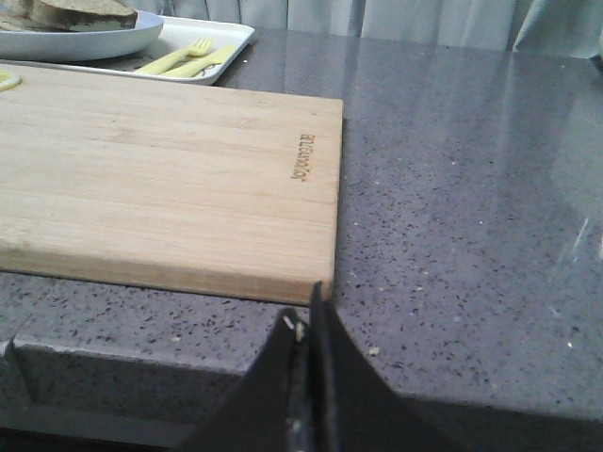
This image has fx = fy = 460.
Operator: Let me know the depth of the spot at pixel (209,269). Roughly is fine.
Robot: 20 centimetres.
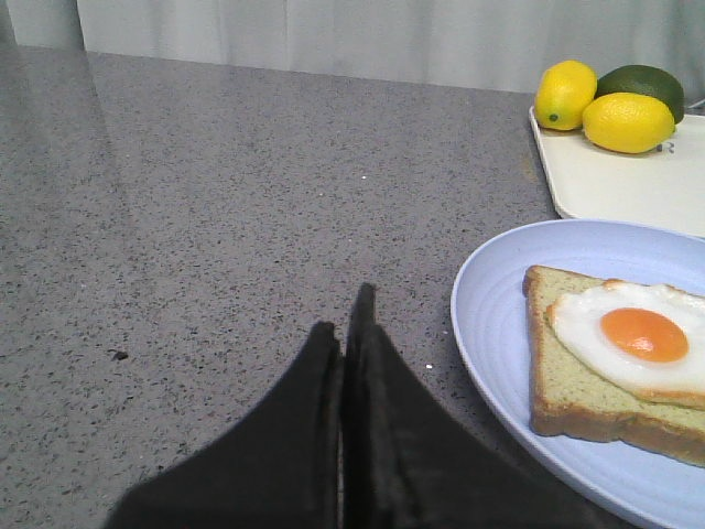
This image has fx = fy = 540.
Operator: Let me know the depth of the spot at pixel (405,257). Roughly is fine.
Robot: 38 centimetres.
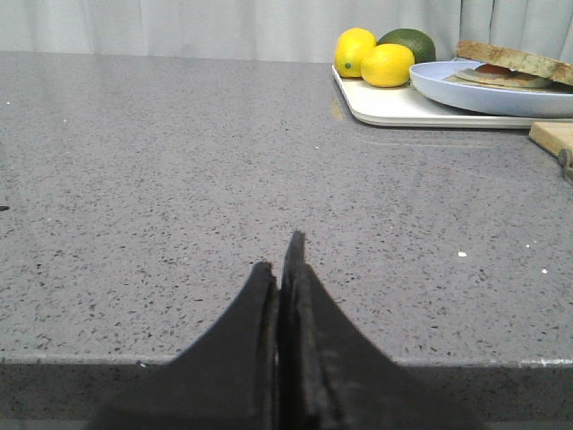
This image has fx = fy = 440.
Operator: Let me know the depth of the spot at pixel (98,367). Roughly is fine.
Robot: 18 centimetres.
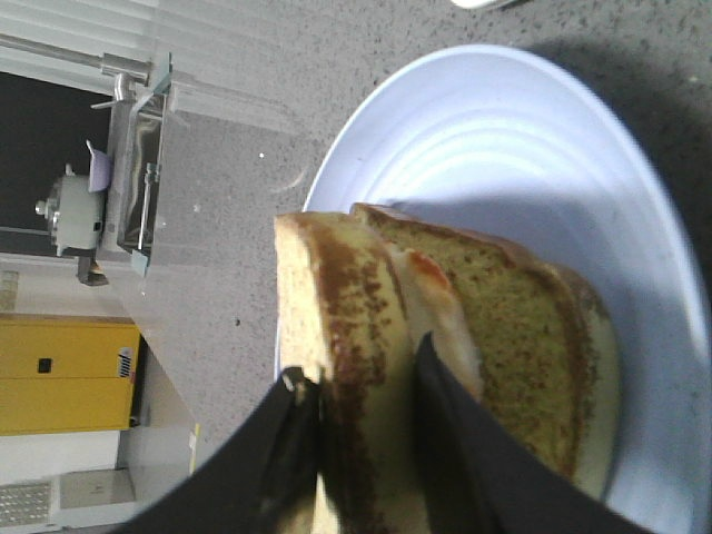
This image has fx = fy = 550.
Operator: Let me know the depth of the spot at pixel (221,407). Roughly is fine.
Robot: 44 centimetres.
